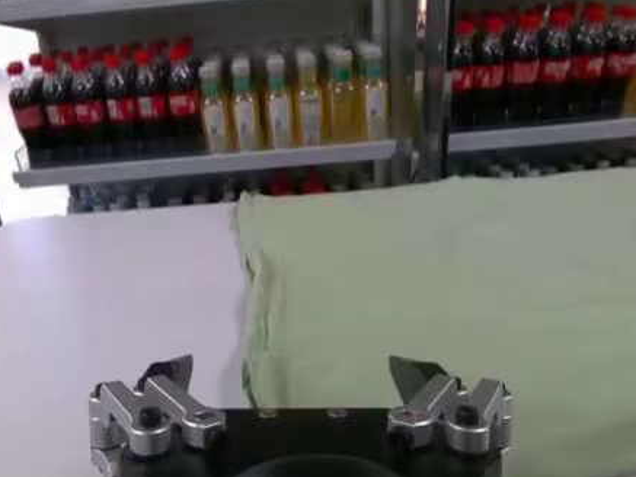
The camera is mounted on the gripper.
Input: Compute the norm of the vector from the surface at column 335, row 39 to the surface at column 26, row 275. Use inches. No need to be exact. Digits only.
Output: 45
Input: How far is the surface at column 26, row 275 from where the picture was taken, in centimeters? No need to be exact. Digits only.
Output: 44
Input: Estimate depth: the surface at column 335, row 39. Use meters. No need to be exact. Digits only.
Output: 1.36
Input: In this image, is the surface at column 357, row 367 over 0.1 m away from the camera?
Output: yes
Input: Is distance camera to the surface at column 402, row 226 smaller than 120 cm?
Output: yes
